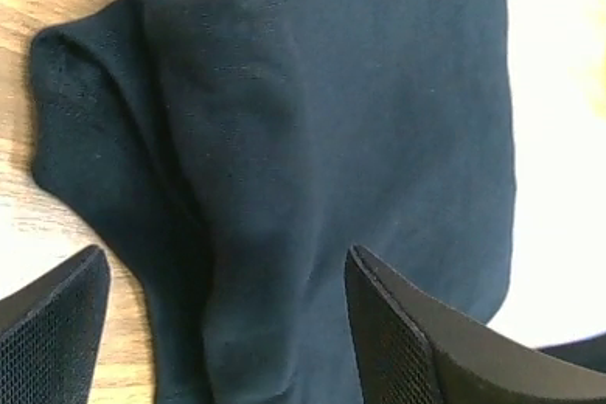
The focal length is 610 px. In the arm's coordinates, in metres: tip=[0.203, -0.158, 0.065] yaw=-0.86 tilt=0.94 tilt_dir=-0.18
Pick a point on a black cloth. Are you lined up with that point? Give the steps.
Black cloth: pixel (294, 101)
Spot straight below the gripper: (94, 197)
Gap right in the picture ≈ 0.047 m
Gap up in the picture ≈ 0.027 m
Picture right, in the arm's axes = (cos(yaw), sin(yaw)) = (cos(-0.86), sin(-0.86)) = (0.652, -0.758)
Picture up, in the arm's axes = (-sin(yaw), cos(yaw)) = (0.758, 0.652)
Move = gap right × picture right + gap up × picture up = 0.047 × (0.652, -0.758) + 0.027 × (0.758, 0.652) = (0.051, -0.018) m
New position = tip + move = (0.203, -0.158) + (0.051, -0.018) = (0.254, -0.176) m
Distance to move = √(0.051² + (-0.018)²) = 0.054 m
Lined up (within 0.02 m)? 0.054 ≥ 0.02, so no
